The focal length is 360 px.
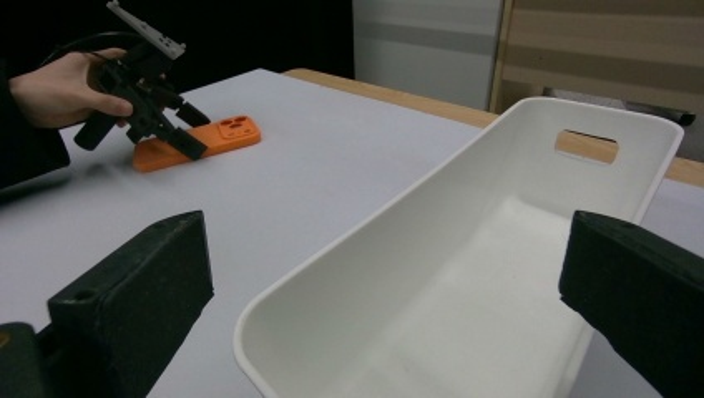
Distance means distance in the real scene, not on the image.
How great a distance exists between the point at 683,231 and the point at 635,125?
10.5 cm

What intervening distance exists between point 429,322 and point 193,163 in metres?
0.33

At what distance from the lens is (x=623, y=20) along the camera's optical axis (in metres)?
1.09

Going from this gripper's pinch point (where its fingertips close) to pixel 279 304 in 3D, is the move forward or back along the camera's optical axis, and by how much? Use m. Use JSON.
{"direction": "forward", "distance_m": 0.030}

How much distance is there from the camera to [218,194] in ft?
1.20

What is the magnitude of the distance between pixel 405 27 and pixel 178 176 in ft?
4.63

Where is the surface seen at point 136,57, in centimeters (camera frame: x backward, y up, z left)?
(-37.8, 14.9, 22.6)

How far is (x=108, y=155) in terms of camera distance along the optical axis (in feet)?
1.51

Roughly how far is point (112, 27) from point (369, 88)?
828mm

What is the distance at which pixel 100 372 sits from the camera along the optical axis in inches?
2.23

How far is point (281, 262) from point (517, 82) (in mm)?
1414

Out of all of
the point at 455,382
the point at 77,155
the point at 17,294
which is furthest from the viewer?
the point at 77,155

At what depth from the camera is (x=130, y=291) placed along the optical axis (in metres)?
0.06

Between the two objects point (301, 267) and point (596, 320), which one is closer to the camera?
point (596, 320)

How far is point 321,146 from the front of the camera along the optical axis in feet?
1.43

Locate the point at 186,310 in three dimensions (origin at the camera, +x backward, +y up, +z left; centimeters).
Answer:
(-7.8, -2.4, 3.6)

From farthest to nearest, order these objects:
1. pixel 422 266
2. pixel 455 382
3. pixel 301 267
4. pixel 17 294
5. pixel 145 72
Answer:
pixel 145 72, pixel 17 294, pixel 422 266, pixel 455 382, pixel 301 267

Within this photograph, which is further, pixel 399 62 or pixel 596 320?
pixel 399 62

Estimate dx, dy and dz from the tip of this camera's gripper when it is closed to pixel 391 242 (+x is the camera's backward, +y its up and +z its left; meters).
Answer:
(-0.078, -0.017, -0.012)

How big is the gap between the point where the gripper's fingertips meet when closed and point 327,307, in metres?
0.07

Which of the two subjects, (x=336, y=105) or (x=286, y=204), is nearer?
(x=286, y=204)

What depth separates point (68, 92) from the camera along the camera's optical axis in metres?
0.36

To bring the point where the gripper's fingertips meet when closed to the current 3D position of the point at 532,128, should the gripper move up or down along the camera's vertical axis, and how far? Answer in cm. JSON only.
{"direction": "up", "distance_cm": 6.1}

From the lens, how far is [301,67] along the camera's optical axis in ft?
5.04

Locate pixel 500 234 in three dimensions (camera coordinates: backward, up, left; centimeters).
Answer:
(-28.6, -2.9, -11.9)

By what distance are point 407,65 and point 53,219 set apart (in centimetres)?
152.6

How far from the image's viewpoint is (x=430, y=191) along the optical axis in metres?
0.20
